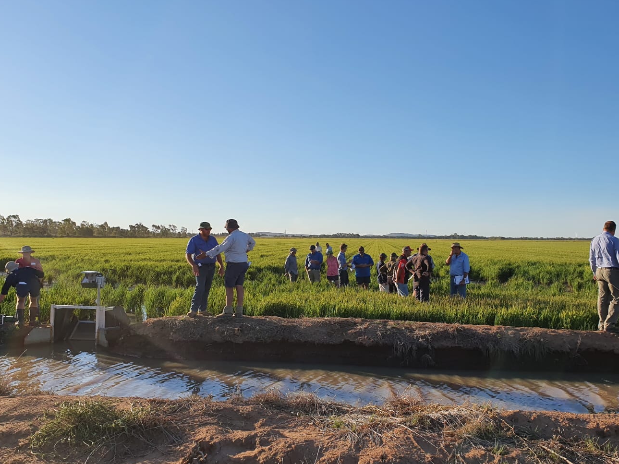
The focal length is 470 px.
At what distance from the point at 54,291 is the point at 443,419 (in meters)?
10.5

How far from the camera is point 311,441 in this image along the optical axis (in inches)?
145

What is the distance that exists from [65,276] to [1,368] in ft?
35.1

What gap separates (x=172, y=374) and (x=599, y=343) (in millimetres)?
6881

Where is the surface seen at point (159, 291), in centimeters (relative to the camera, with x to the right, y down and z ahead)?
(-375, 149, 1186)

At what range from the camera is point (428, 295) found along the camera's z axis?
10.3m

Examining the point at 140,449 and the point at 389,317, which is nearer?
the point at 140,449

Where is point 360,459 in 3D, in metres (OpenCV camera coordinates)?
(0.38, 1.68, 3.46)

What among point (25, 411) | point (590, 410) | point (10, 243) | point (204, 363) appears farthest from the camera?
point (10, 243)

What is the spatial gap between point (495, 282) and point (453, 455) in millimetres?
16945

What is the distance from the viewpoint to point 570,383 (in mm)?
6835

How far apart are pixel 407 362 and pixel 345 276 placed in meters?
7.18

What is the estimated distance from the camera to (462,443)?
371 centimetres

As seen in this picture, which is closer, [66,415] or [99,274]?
[66,415]

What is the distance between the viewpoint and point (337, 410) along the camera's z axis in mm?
4589

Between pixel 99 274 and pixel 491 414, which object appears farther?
pixel 99 274

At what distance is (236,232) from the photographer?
8354 millimetres

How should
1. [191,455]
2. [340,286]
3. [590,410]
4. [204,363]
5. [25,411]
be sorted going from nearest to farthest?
[191,455] → [25,411] → [590,410] → [204,363] → [340,286]

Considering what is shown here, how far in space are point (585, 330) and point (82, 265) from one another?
791 inches

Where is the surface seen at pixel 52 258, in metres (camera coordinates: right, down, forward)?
(-15.07, 1.56, 28.02)

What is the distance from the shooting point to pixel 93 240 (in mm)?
72022

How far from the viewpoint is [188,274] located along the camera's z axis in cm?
1844

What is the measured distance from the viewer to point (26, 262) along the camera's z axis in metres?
9.13
